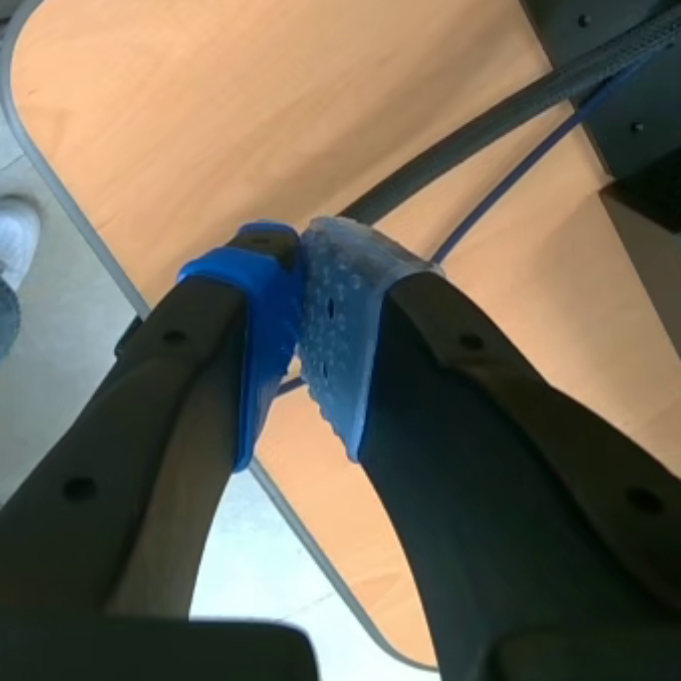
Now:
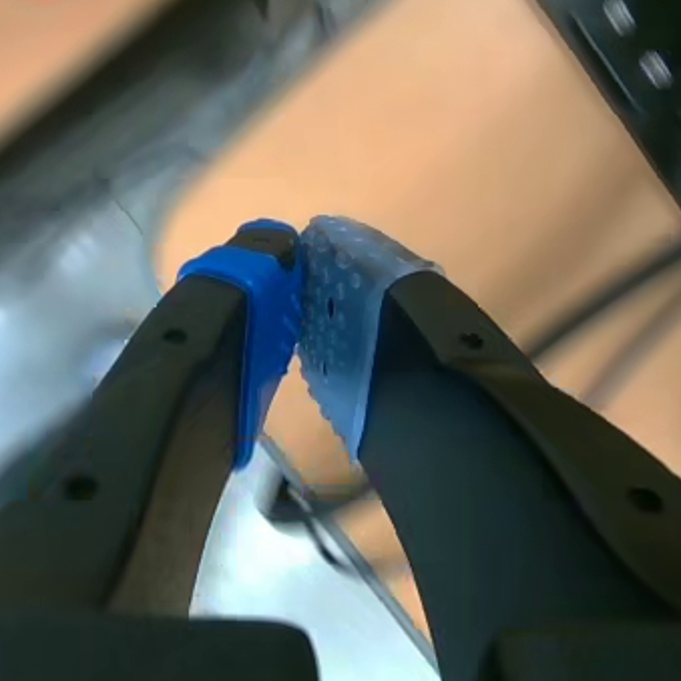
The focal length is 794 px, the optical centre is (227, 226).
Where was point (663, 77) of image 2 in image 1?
out of view
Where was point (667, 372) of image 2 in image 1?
[518, 221]
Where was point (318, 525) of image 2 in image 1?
hidden
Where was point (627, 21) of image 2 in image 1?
out of view
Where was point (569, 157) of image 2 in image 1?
out of view
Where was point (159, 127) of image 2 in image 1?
out of view
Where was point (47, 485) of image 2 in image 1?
on the gripper
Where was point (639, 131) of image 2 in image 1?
out of view
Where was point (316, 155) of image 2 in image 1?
out of view
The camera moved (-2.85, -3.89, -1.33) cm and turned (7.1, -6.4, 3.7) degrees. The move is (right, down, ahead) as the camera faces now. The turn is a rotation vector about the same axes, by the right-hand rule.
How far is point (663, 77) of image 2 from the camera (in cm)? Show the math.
In image 1: out of view, so can't triangulate
Estimated depth ≈ 36.0 cm
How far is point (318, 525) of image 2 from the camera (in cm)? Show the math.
In image 1: hidden, so can't triangulate
Estimated depth ≈ 40.8 cm
